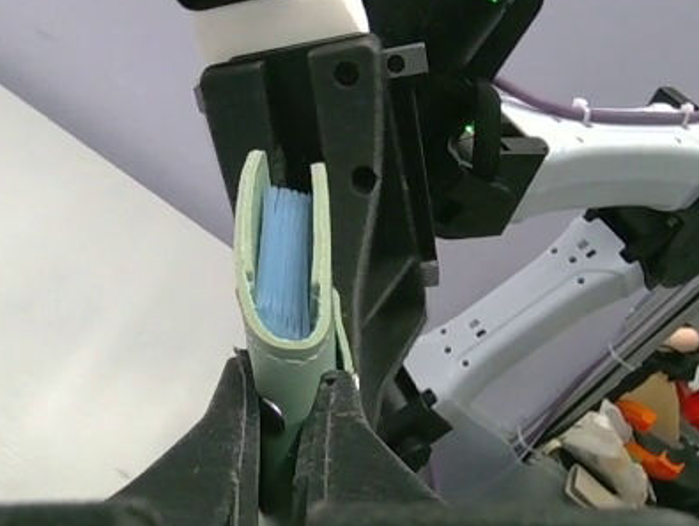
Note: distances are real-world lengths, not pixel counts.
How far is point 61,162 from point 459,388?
0.512 metres

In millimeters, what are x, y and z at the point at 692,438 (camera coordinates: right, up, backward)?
(683, -349, -1369)

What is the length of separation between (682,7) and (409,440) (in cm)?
51.4

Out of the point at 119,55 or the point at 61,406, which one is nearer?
the point at 61,406

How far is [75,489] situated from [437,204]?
32.9cm

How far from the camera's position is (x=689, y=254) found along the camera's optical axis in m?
0.510

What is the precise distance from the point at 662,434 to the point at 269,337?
1.116m

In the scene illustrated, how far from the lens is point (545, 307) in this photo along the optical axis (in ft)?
1.780

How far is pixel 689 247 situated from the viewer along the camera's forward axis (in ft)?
1.658

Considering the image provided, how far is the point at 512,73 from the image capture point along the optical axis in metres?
0.752

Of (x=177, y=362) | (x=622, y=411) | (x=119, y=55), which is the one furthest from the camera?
(x=622, y=411)

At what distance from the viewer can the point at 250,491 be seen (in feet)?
0.273

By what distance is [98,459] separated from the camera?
1.659 feet

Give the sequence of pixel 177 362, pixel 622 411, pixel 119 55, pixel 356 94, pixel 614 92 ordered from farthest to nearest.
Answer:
1. pixel 622 411
2. pixel 119 55
3. pixel 614 92
4. pixel 177 362
5. pixel 356 94

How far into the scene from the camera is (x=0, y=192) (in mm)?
669

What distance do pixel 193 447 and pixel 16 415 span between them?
18.15 inches

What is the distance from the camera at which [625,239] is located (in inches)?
20.85

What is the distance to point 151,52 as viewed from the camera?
80.6 centimetres

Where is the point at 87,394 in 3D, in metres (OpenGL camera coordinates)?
(-0.210, -0.105, -0.545)

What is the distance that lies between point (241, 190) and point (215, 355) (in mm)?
554

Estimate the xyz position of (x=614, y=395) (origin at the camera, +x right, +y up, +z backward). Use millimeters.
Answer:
(370, -185, -963)

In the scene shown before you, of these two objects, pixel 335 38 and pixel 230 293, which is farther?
pixel 230 293

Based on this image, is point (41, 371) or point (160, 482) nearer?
point (160, 482)
